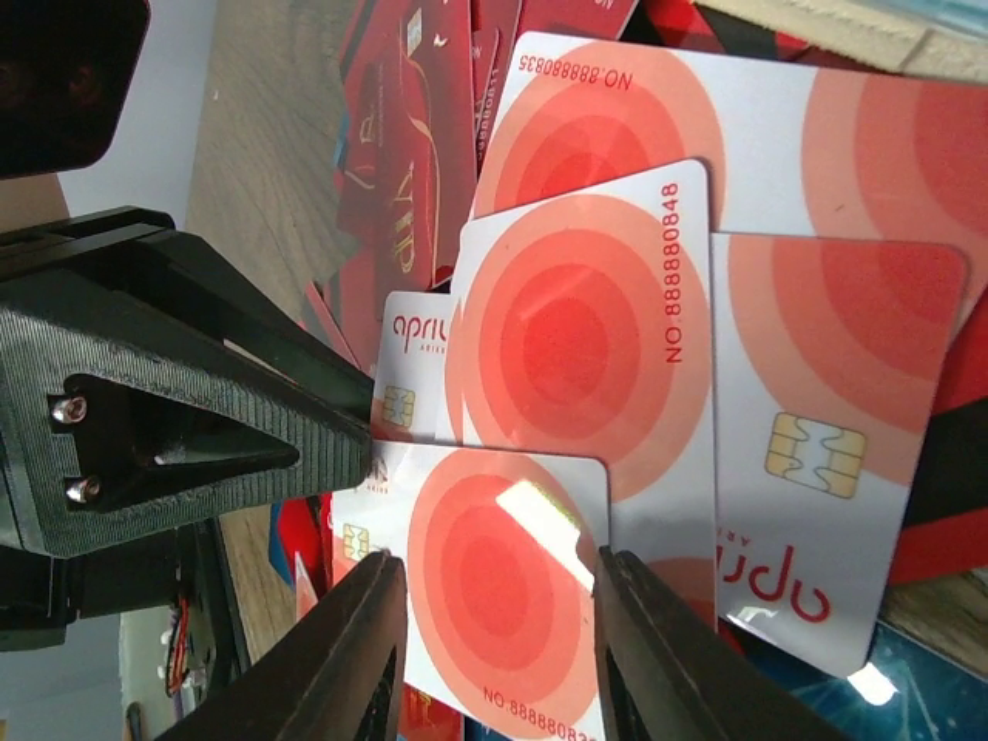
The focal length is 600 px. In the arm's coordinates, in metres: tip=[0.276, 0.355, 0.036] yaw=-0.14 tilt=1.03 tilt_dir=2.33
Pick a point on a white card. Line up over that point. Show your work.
White card: at (510, 633)
Going straight down, the gripper lands at: (568, 576)
Offset right in the picture ≈ -0.015 m
Offset up in the picture ≈ -0.013 m
Picture right, in the arm's axes = (cos(yaw), sin(yaw)) = (cos(-0.14), sin(-0.14)) = (0.990, -0.140)
Picture up, in the arm's axes = (-sin(yaw), cos(yaw)) = (0.140, 0.990)
Move = offset right · picture right + offset up · picture up = -0.015 · (0.990, -0.140) + (-0.013) · (0.140, 0.990) = (-0.017, -0.011) m
New position = tip + move = (0.276, 0.355) + (-0.017, -0.011) = (0.259, 0.344) m
Length of the move = √((-0.017)² + (-0.011)²) = 0.02025 m
Lined up to begin with (within 0.02 m)? 0.02025 ≥ 0.02, so no
